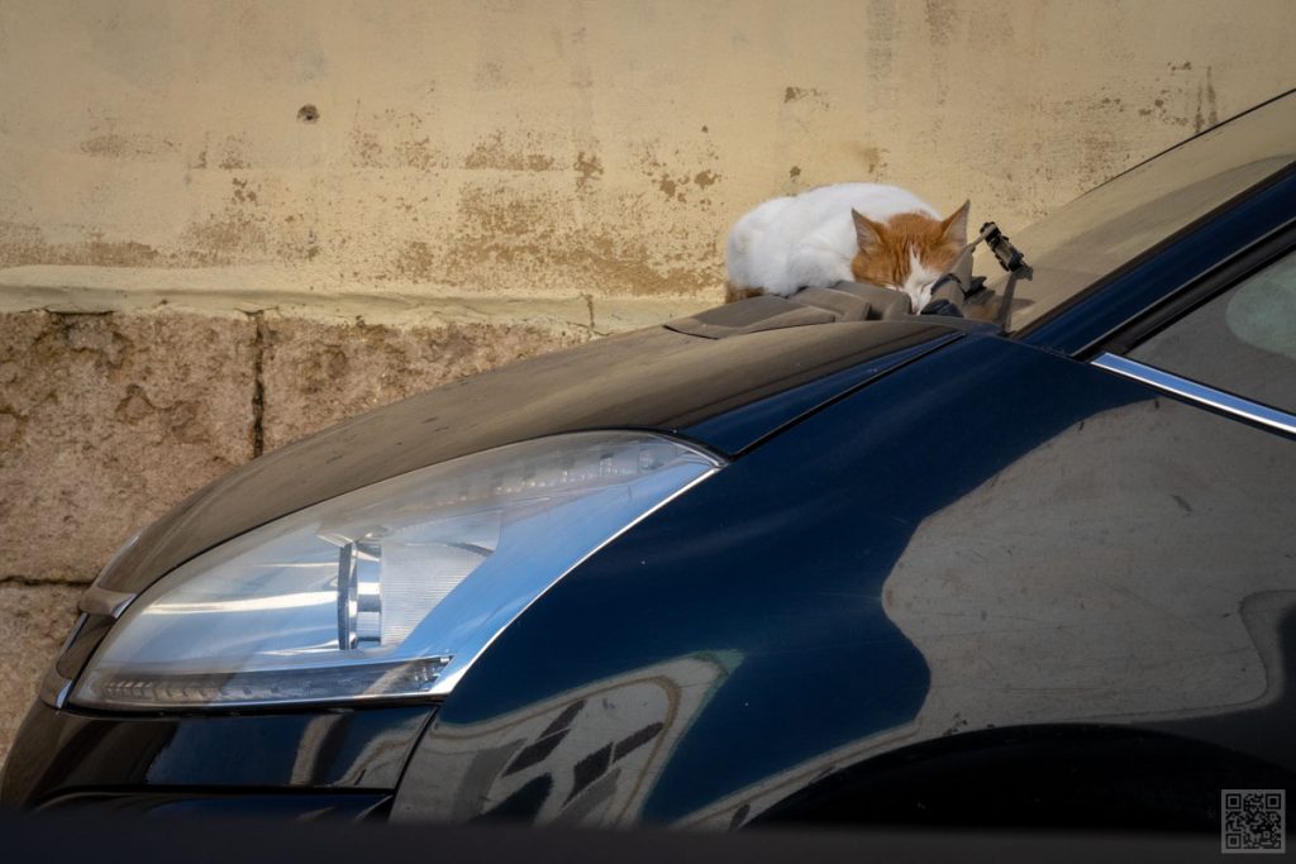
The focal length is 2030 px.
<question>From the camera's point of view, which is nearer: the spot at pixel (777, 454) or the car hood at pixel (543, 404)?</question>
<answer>the spot at pixel (777, 454)</answer>
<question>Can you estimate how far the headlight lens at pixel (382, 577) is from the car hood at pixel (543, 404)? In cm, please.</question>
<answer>32.6 centimeters</answer>
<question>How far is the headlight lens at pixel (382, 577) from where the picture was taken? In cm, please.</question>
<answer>184.9 centimeters</answer>
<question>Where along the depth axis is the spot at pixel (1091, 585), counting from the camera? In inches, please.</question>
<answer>68.2 inches</answer>
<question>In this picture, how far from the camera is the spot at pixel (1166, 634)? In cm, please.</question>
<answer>172.3 centimeters</answer>
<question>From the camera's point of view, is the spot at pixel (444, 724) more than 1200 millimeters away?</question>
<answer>yep</answer>
